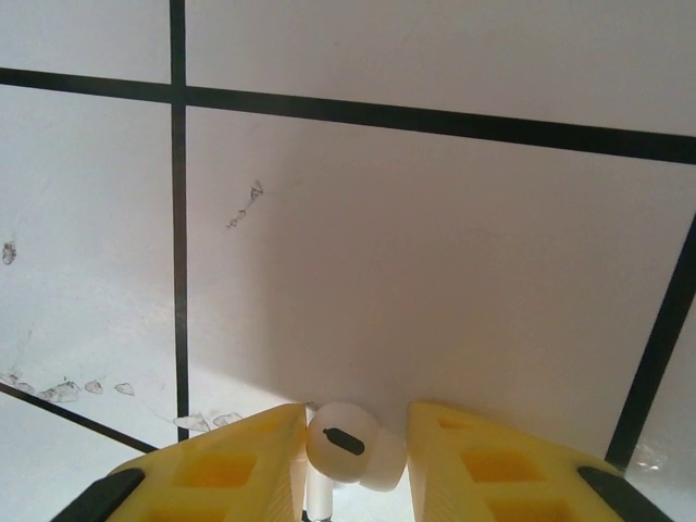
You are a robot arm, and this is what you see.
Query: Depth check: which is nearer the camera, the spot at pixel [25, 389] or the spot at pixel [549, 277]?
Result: the spot at pixel [549, 277]
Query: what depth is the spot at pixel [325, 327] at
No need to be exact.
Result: ~94 mm
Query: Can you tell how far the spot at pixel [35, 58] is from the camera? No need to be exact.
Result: ~103 mm
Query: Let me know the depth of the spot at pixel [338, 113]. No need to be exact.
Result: ~81 mm
